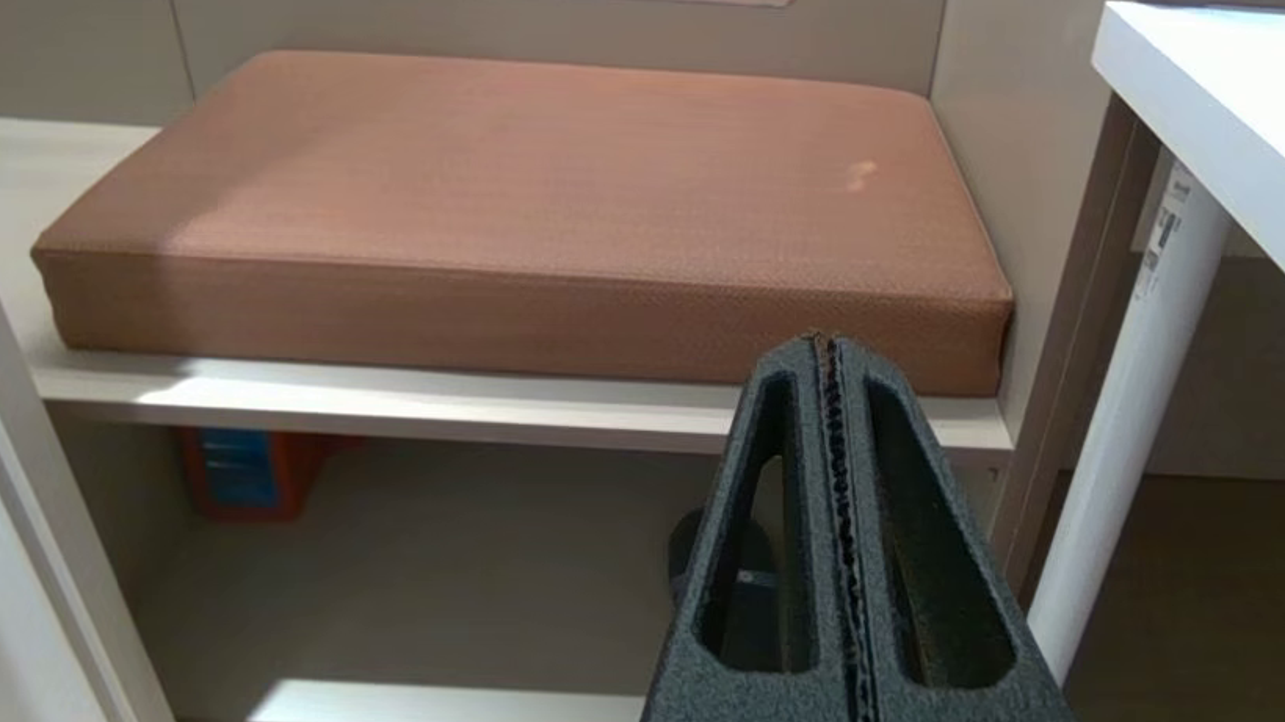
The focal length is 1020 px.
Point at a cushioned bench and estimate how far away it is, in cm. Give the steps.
Location: (532, 202)
Edges: (83, 194), (991, 242)
Apparent size = sqrt((991 - 83)**2 + (242 - 194)**2) = 909 px
Physical size ~ 65.5 cm
Depth = focal length * physical size / apparent size = 1020 * 65.5 / 909 = 73.5 cm
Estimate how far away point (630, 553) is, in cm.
107.7
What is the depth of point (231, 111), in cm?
86.3
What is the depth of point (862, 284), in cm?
69.3
